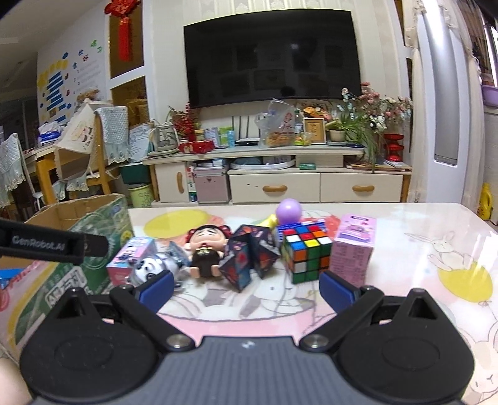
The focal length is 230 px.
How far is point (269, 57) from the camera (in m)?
1.129
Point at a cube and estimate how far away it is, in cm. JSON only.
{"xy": [307, 245], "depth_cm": 23.7}
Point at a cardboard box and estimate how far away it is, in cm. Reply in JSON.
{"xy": [104, 212], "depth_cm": 26.1}
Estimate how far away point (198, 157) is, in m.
1.220
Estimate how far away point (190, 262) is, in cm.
26.8
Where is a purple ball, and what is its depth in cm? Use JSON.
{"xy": [289, 210], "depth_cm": 29.5}
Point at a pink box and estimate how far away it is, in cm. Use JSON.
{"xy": [353, 242], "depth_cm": 20.0}
